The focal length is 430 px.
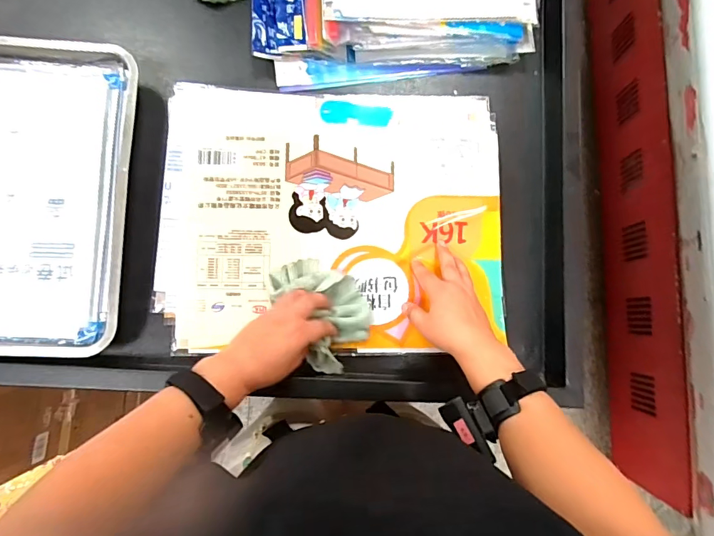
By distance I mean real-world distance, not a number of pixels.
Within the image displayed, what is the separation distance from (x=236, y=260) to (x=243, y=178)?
109mm

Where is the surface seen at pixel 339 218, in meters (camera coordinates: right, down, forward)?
(-0.023, -0.066, 0.581)

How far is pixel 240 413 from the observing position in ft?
4.132

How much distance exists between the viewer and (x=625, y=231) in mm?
1207

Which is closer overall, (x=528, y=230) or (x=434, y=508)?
(x=434, y=508)

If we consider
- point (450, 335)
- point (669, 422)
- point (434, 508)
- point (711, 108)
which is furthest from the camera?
point (669, 422)

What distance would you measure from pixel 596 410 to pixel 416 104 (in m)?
1.130

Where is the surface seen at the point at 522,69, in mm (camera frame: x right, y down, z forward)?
(235, -282, 616)

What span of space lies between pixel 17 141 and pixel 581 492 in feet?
2.349

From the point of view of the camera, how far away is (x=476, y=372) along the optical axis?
44.1 centimetres

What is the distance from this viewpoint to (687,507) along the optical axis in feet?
3.058

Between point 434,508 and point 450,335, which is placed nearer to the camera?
point 434,508

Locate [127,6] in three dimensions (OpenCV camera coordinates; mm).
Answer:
(-320, -365, 604)

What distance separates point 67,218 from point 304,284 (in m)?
0.302

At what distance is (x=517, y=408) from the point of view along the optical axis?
0.402 metres

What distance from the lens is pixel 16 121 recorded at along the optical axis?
54.4 centimetres

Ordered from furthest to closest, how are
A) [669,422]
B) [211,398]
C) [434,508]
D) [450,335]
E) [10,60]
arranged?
[669,422] → [10,60] → [450,335] → [211,398] → [434,508]

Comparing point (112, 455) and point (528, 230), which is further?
point (528, 230)

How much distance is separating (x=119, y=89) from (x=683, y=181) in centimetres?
99.2

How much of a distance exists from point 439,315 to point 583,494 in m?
0.218

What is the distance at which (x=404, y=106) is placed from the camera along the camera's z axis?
60.3cm

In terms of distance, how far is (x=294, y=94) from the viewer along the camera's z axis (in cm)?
60.2

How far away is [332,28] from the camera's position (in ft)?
1.853
